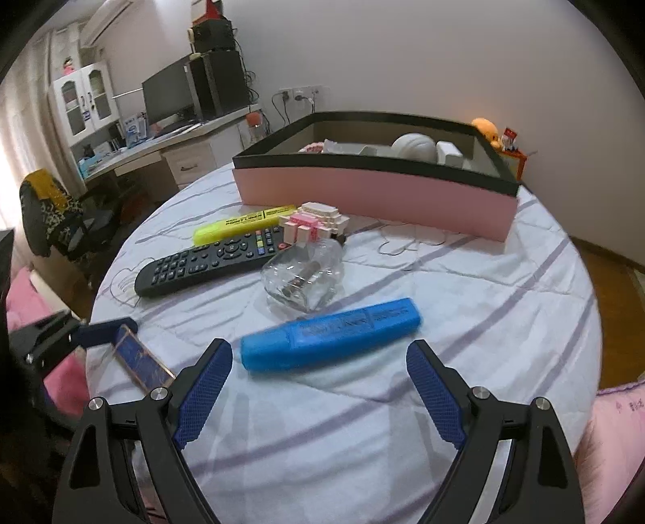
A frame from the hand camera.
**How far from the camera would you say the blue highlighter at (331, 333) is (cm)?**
The blue highlighter at (331, 333) appears at a camera distance of 12.7 cm.

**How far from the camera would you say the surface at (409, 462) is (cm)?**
The surface at (409, 462) appears at a camera distance of 7.9 cm.

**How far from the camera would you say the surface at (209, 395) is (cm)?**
The surface at (209, 395) appears at a camera distance of 8.1 cm.

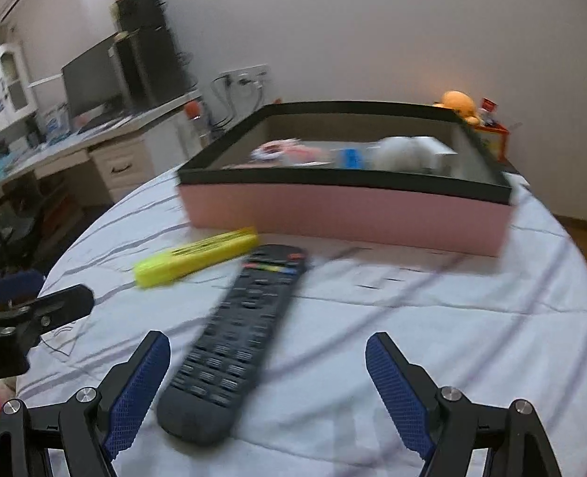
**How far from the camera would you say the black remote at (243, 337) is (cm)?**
The black remote at (243, 337) appears at a camera distance of 14.9 cm.

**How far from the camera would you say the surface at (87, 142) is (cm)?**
The surface at (87, 142) appears at a camera distance of 93.0 cm.

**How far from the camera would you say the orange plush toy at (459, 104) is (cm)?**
The orange plush toy at (459, 104) appears at a camera distance of 91.8 cm.

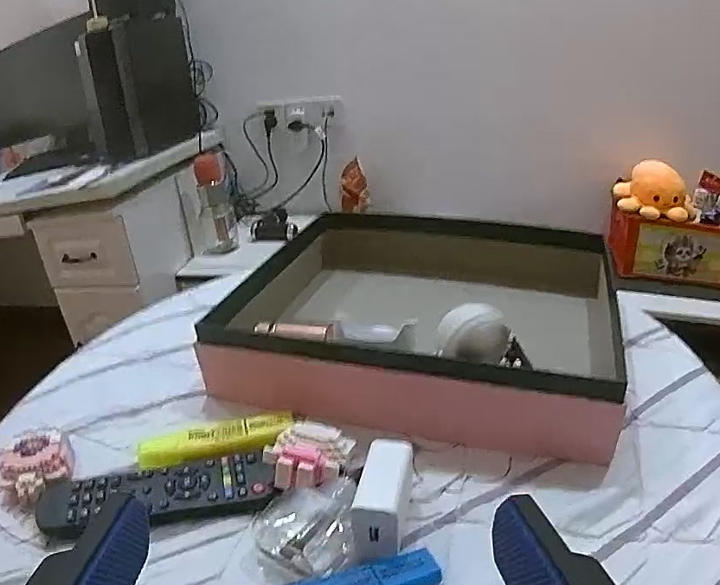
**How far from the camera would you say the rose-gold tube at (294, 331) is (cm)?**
The rose-gold tube at (294, 331) appears at a camera distance of 35.6 cm.

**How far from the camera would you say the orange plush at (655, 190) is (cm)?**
The orange plush at (655, 190) appears at a camera distance of 109.5 cm.

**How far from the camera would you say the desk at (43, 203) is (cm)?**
The desk at (43, 203) appears at a camera distance of 110.0 cm.

